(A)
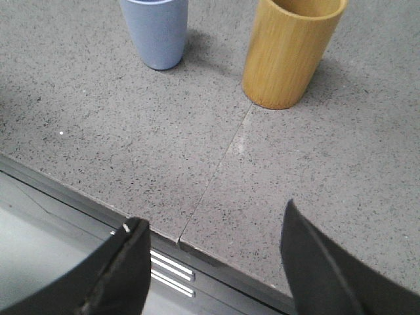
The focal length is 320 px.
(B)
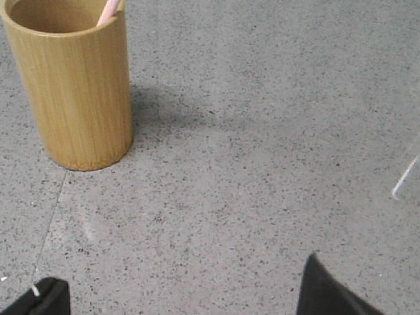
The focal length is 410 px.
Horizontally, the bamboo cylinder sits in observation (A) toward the right.
